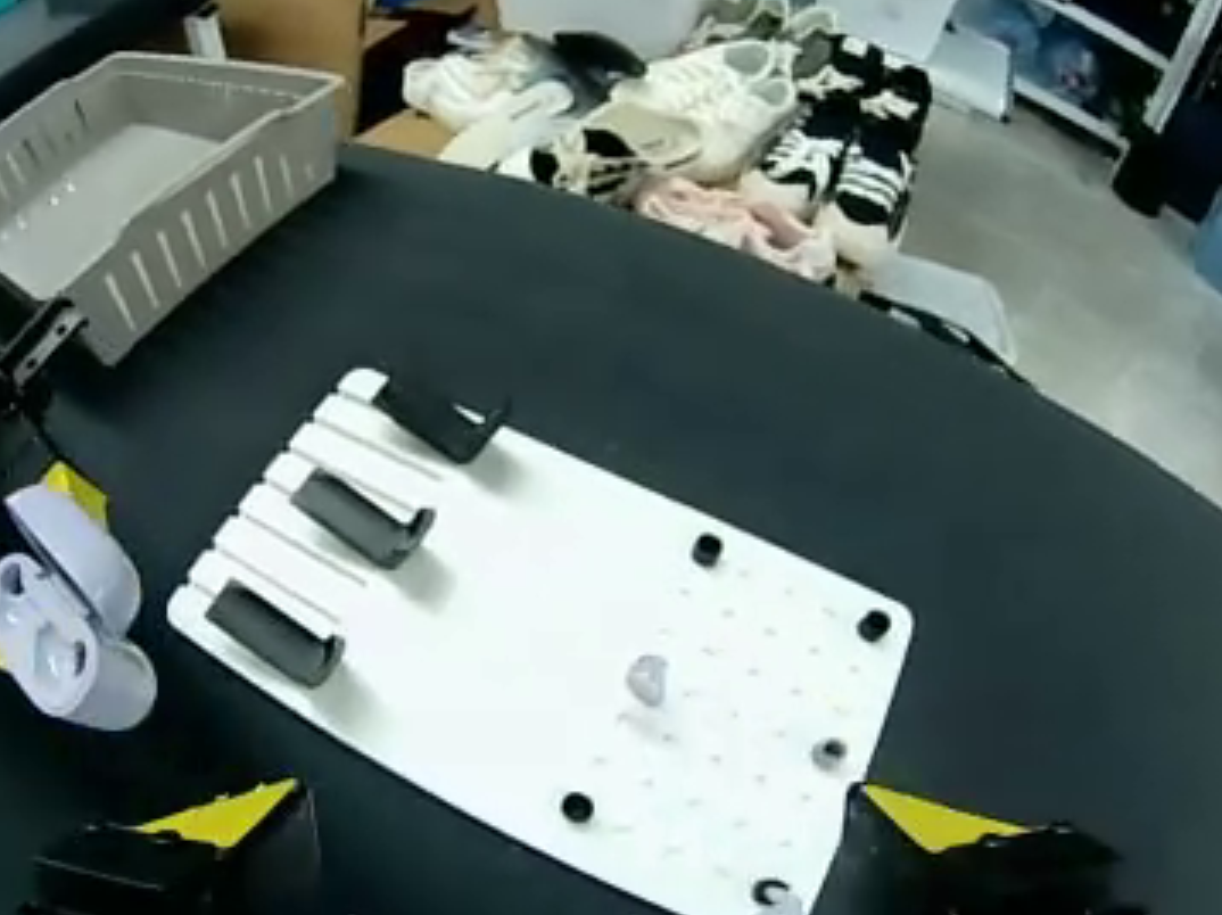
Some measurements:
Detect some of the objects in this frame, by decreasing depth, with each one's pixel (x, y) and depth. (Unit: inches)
- shoe: [831, 66]; 36.8 in
- shoe: [800, 172]; 30.7 in
- shoe: [861, 216]; 29.5 in
- black plastic clip: [431, 418]; 12.4 in
- black plastic clip: [332, 503]; 11.3 in
- black plastic clip: [305, 657]; 10.2 in

